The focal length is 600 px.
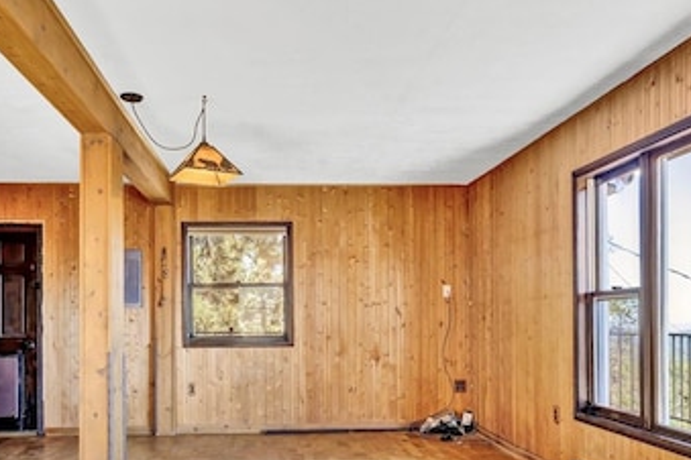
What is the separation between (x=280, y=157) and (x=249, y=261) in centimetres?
149

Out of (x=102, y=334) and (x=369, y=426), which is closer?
(x=102, y=334)

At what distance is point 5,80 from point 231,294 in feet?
11.0

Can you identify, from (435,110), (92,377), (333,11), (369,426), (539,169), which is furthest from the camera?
(369,426)

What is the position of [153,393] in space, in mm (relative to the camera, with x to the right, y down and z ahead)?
(-2011, 1718, 5993)

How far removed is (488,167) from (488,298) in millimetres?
1252

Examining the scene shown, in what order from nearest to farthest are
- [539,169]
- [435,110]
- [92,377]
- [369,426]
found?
[92,377], [435,110], [539,169], [369,426]

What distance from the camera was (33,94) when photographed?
370 cm

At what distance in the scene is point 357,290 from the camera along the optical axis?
643 cm

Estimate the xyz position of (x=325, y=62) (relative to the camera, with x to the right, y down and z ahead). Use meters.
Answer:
(-0.12, -0.90, 3.39)

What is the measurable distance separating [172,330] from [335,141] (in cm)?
274

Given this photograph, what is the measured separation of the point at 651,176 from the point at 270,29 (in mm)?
2340

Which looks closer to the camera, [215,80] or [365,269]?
[215,80]

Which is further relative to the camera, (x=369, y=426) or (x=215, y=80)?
(x=369, y=426)

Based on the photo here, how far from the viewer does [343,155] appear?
5347mm

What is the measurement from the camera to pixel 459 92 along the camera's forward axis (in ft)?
12.9

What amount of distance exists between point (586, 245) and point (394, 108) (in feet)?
5.43

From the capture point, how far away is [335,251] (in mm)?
6448

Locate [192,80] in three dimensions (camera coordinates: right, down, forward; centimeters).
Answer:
(-89, -85, 352)

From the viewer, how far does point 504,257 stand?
5.63 metres

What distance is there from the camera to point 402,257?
6.53 meters

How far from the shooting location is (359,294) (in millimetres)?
6422

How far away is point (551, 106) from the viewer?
4267 millimetres
